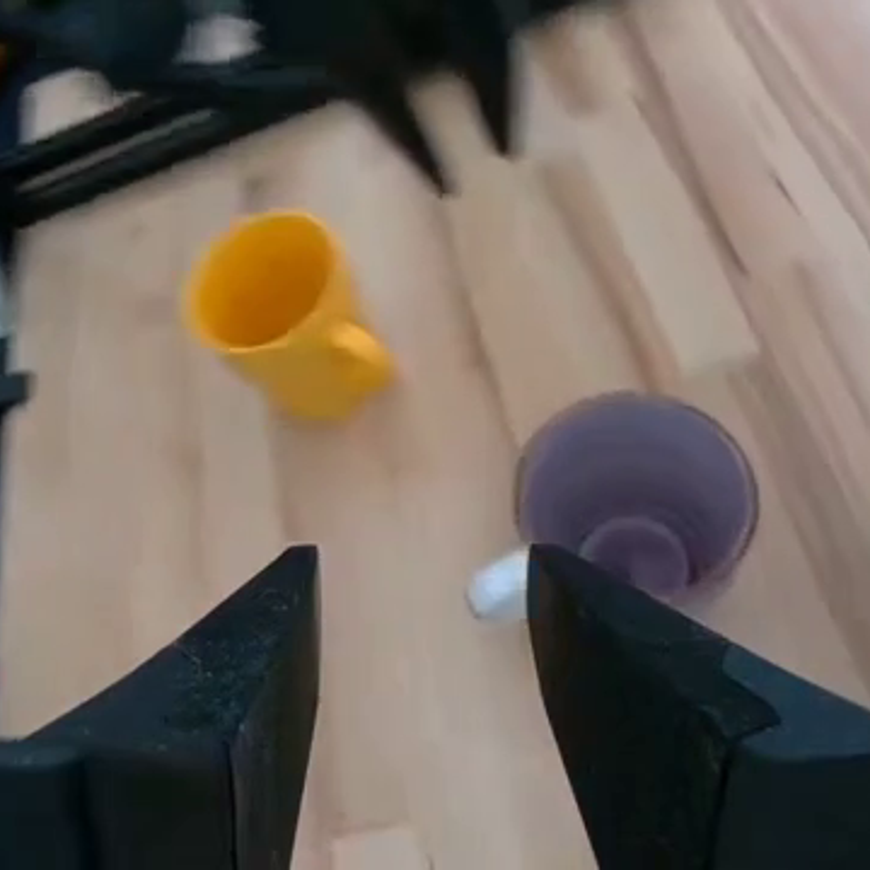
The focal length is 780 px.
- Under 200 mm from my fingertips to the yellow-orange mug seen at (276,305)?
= Nope
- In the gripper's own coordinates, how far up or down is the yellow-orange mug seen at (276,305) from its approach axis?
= Down by 35 mm
